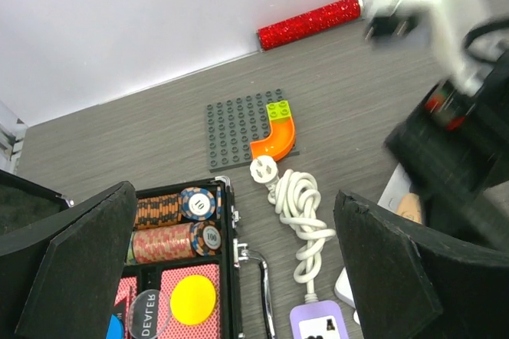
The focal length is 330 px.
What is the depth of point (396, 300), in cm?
9.0
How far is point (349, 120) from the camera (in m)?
0.476
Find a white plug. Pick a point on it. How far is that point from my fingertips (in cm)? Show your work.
Where the fingertips would meet: pixel (234, 196), depth ≈ 14.9 cm
White plug: pixel (263, 168), depth ≈ 40.3 cm
Ahead = object depth − fingertip depth = 40.3 − 14.9 = 25.4 cm
Right of the fingertips ≈ 2.9 cm
Down from the fingertips ≈ -0.3 cm
Total distance = √(ahead² + right² + down²) = √(25.4² + 2.9² + (-0.3)²) = 25.6 cm
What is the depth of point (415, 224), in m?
0.101
